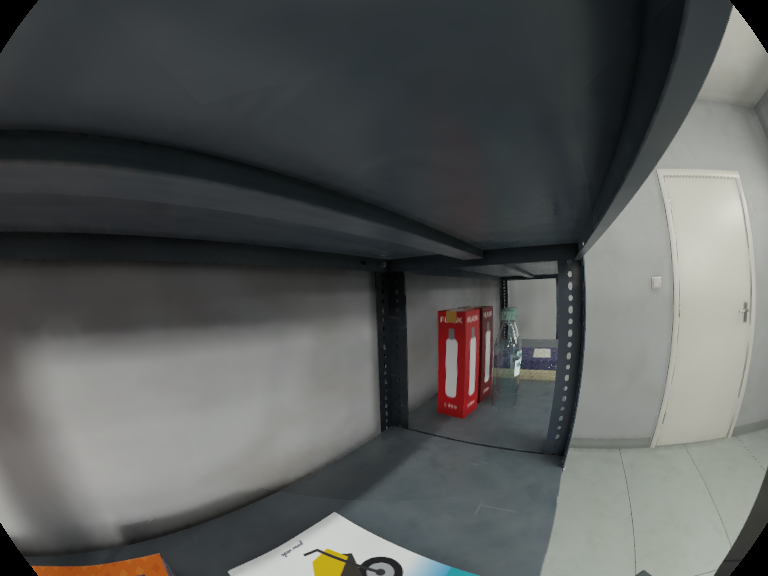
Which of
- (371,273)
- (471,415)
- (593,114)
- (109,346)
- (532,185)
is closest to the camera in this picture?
(593,114)

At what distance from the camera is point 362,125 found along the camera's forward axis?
9.6 centimetres

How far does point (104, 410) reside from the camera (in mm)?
159

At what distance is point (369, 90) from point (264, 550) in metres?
0.425

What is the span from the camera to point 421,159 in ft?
0.421

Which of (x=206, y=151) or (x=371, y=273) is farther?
(x=371, y=273)

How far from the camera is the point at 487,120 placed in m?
0.089

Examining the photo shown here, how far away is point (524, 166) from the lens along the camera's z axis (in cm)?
12.8

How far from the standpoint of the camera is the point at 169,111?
0.201ft

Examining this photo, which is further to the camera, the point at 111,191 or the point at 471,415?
the point at 471,415

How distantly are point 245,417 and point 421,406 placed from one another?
48.1cm

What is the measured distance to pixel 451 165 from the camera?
13.4cm

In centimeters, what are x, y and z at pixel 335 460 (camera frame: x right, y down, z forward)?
(-9.3, 33.0, 44.0)

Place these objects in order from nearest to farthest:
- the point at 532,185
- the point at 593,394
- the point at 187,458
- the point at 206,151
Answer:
the point at 206,151 → the point at 532,185 → the point at 187,458 → the point at 593,394

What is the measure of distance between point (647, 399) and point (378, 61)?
2344mm

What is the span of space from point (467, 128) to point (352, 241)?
0.268 metres

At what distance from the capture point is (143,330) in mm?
216

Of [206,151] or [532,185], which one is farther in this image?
[532,185]

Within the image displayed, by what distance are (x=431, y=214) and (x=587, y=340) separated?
1.913 meters

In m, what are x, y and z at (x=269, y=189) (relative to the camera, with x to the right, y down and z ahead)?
(-0.061, -0.052, 0.129)

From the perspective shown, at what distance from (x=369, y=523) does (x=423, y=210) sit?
386mm

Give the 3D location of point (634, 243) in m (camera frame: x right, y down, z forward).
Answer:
(1.709, -0.304, 1.273)

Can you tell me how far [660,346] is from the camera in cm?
113.7
